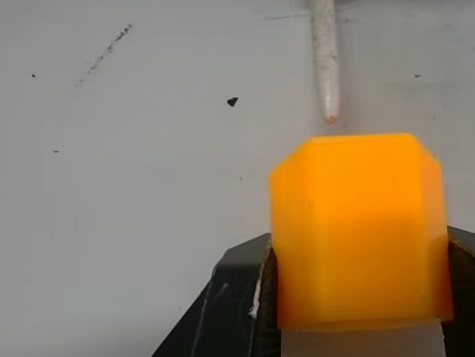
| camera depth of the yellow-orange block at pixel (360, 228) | 80 mm |
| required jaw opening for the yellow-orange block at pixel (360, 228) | 30 mm |
